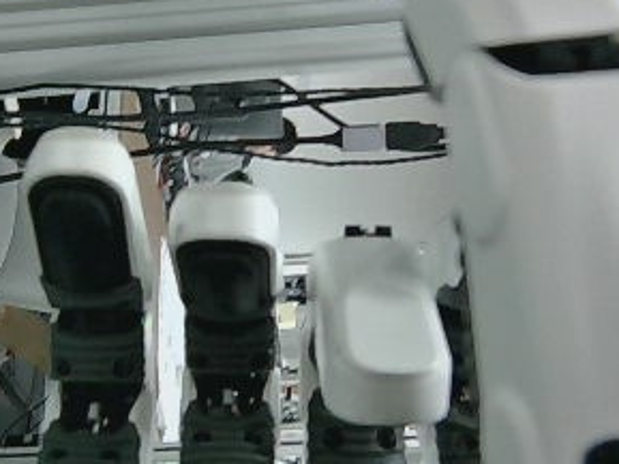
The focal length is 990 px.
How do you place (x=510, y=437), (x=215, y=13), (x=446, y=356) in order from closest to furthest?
(x=510, y=437)
(x=446, y=356)
(x=215, y=13)

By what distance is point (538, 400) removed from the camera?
0.095 meters

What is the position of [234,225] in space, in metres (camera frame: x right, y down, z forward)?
(-0.014, -0.001, 0.183)

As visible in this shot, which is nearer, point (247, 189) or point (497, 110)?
point (497, 110)

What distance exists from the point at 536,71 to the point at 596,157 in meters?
0.013

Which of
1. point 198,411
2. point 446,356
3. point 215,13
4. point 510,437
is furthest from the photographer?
point 215,13

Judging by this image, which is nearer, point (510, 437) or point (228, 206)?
point (510, 437)

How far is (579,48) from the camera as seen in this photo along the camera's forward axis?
10.7cm

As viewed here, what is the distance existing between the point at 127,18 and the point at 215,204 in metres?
0.395

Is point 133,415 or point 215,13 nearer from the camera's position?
point 133,415

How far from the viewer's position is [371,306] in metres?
0.176

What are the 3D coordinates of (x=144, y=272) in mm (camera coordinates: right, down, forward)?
(-31, 8, 183)

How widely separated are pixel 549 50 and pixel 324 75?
0.463 metres

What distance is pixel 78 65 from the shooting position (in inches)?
21.63

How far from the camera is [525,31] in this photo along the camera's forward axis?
4.20 inches

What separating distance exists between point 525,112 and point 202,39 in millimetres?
462

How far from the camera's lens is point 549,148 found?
3.98 inches

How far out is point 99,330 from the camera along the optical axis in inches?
7.45

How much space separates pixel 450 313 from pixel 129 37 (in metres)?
0.408

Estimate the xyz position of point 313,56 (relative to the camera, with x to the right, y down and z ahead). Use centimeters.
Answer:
(0.2, -9.7, 55.2)

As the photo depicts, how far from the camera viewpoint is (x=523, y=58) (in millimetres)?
108

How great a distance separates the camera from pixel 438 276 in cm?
18.4

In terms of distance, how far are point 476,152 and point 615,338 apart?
2.4 cm
